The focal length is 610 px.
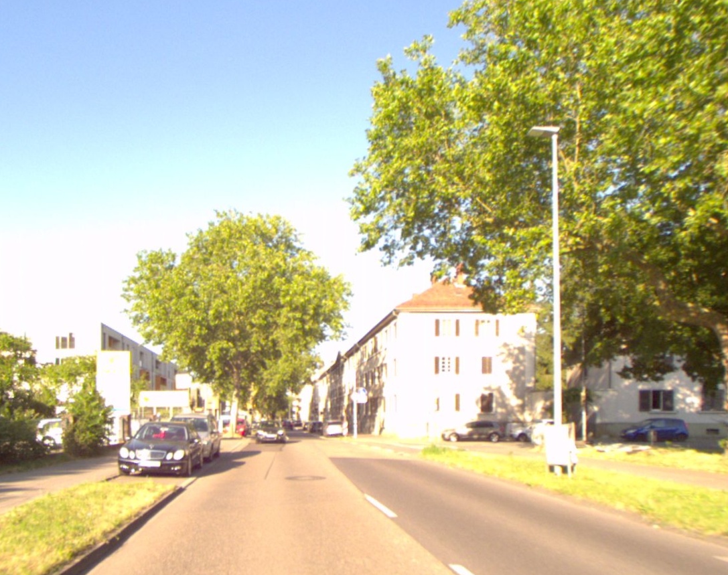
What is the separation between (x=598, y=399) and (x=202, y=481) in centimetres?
3747

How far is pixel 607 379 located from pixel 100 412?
3840cm

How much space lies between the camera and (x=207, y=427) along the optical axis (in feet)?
67.1

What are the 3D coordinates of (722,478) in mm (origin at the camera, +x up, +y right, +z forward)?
(-5069, 9159, 16806)

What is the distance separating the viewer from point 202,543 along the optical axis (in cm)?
736

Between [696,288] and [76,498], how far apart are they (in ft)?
78.9

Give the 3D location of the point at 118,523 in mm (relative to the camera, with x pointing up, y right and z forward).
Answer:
(-3341, -3572, 7933)

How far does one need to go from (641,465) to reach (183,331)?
28165 millimetres

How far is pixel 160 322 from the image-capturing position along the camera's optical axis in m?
39.9

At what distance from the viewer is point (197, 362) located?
4368cm

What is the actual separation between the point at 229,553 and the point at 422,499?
18.4 feet

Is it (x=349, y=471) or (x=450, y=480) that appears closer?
(x=450, y=480)

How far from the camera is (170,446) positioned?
48.6 feet

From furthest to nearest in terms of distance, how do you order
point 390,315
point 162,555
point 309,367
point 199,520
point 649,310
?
point 309,367 → point 390,315 → point 649,310 → point 199,520 → point 162,555

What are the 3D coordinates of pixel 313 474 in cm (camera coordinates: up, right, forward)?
(-511, -143, 1625)

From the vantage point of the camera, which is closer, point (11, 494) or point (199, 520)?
point (199, 520)

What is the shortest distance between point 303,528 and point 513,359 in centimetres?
4178

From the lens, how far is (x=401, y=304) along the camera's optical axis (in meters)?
47.9

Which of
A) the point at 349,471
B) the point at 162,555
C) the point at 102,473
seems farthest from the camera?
the point at 349,471

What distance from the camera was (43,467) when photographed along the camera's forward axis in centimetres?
1517

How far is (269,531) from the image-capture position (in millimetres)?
8096

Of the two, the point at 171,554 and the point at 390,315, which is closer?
the point at 171,554

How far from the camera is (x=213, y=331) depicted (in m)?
44.1
